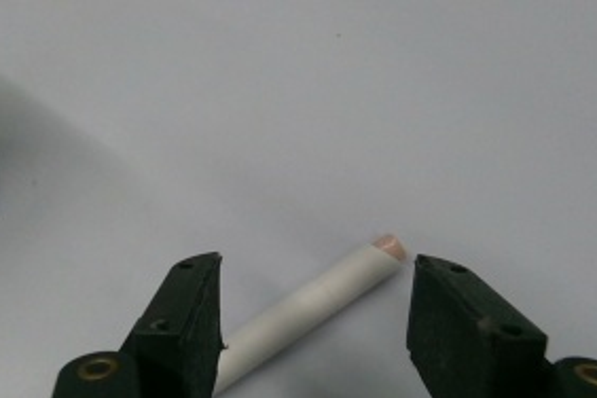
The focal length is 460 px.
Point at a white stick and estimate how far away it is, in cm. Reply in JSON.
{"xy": [310, 308], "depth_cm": 14.2}
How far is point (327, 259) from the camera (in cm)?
16.0
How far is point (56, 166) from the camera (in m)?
0.188
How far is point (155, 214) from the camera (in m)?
0.174
